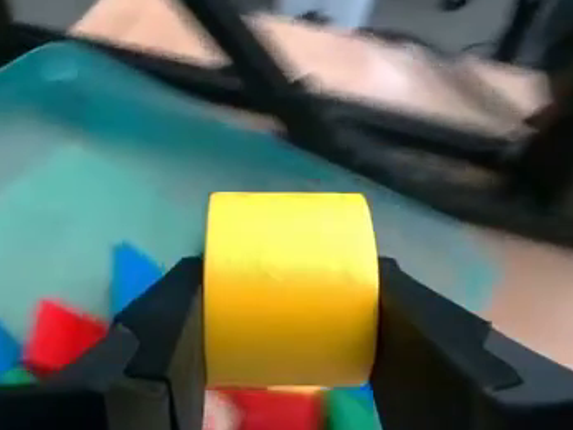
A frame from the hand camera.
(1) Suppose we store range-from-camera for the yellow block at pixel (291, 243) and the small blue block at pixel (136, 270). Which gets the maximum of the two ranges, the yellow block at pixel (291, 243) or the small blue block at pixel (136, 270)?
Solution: the small blue block
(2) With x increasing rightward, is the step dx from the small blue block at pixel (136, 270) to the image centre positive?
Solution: yes
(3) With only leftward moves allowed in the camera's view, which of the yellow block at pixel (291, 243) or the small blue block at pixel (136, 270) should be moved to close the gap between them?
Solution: the yellow block
